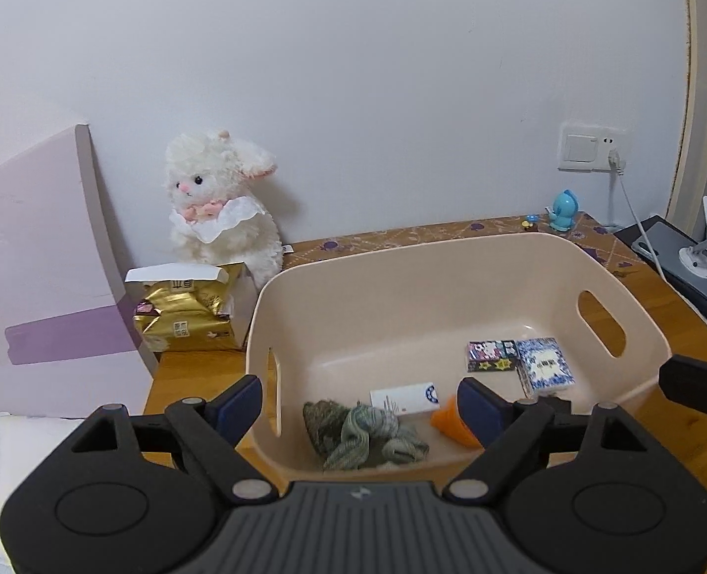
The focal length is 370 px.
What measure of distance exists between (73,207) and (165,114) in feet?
0.670

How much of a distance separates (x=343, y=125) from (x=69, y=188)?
0.441 metres

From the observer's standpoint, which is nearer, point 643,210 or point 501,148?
point 501,148

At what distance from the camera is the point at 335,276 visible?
33.6 centimetres

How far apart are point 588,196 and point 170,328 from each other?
0.765 meters

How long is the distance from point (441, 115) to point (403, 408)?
0.436 m

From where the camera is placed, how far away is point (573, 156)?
56.9cm

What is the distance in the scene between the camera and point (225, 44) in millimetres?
418

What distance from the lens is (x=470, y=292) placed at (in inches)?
14.40

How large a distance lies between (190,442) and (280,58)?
20.42 inches

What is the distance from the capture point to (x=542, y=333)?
14.62 inches

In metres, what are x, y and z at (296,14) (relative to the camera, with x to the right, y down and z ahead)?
(-0.081, -0.378, 0.407)

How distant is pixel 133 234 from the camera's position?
0.560m

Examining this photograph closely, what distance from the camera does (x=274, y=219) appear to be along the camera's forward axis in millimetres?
588

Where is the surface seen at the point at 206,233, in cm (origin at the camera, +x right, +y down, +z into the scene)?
(-18.5, -6.8, 43.7)

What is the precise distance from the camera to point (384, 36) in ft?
1.446

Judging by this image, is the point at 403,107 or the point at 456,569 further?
the point at 403,107

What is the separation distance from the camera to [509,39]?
0.448 meters

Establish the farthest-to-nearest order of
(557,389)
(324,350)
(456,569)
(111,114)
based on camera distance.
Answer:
(111,114), (324,350), (557,389), (456,569)

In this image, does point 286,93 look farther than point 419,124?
No

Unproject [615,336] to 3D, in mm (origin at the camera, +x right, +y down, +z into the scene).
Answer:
(314, 59, 361)

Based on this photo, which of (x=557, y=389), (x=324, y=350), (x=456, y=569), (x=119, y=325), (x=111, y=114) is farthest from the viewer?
(x=119, y=325)

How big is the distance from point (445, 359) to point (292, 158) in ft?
1.210
